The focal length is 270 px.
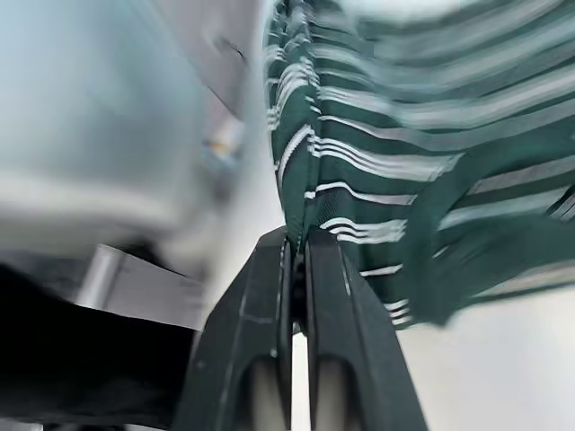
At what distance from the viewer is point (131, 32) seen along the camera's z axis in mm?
199

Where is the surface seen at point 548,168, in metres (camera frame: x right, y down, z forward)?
(0.165, -0.039, 0.173)

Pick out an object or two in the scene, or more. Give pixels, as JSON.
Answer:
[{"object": "fabric", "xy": [359, 152]}]

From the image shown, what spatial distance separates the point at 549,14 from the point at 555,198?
0.17m

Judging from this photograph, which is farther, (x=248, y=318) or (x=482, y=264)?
(x=482, y=264)

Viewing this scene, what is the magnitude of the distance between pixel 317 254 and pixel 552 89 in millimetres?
242

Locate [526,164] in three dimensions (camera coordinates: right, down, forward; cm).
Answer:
(15.4, -4.2, 17.8)

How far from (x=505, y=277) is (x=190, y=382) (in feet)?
0.62

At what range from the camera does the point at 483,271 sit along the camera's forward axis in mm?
168

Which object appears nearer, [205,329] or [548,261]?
[205,329]

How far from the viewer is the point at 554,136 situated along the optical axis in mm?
177

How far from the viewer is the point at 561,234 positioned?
6.18 inches

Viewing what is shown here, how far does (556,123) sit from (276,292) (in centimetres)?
23.2

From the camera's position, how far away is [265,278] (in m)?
0.07

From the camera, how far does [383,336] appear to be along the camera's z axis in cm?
5.7

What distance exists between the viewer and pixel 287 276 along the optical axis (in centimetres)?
6.8

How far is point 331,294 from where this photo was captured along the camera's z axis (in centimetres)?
6.1

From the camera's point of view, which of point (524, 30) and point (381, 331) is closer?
point (381, 331)
